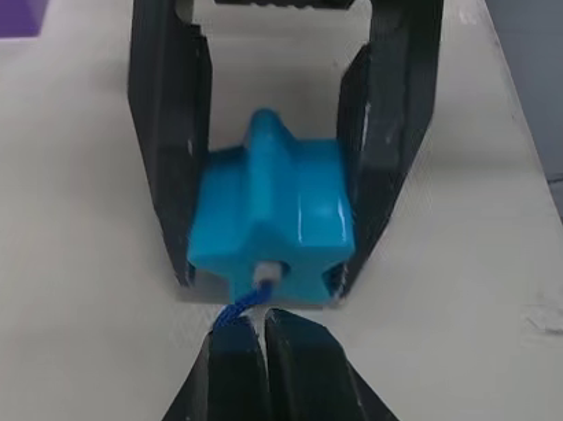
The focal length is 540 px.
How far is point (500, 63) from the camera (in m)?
0.16
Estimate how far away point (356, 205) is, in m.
0.11
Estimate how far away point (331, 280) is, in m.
0.12
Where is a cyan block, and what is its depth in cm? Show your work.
Position in the image: (271, 221)
Endpoints: (199, 194), (355, 228)
Size in the image = sqrt((355 - 199)^2 + (228 - 194)^2) = 160 px
Actual size ≈ 3.2 cm
Depth = focal length * actual size / size in the image = 540 * 3.2 / 160 = 10.8 cm
